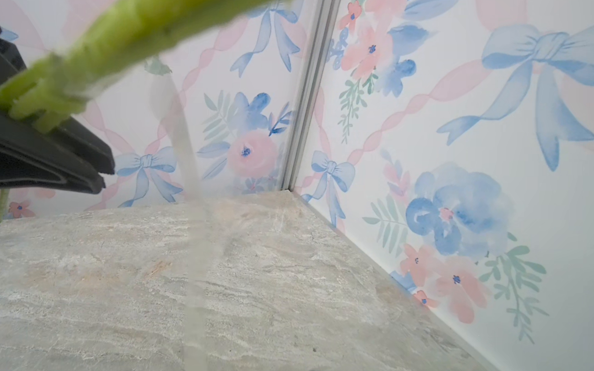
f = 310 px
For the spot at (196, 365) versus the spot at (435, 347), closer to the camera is the spot at (196, 365).
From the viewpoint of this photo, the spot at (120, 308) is 37.9 cm away.
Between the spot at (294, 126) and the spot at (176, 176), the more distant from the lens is the spot at (294, 126).
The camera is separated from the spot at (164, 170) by 66.6 cm.
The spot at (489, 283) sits 52.1 cm from the camera.
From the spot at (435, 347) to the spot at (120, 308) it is 46.1 cm.
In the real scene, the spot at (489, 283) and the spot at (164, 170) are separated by 62.4 cm, point to point.
